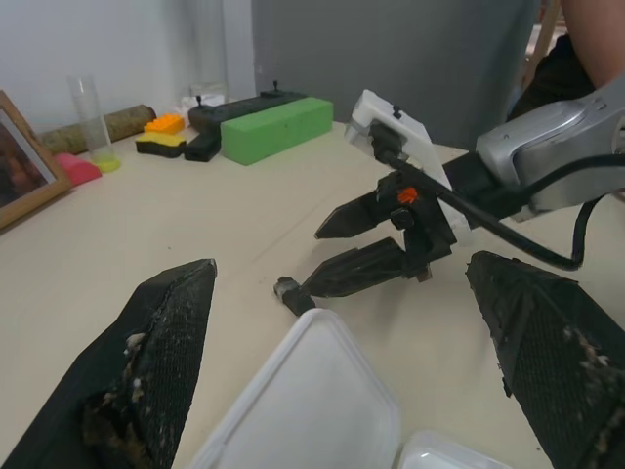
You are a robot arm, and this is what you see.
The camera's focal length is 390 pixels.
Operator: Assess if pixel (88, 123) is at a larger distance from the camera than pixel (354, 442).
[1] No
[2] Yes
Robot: 2
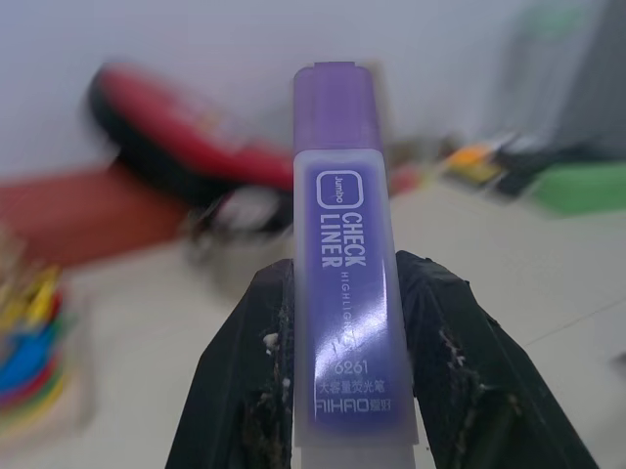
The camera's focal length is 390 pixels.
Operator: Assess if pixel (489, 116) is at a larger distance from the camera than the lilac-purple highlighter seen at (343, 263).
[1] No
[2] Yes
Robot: 2
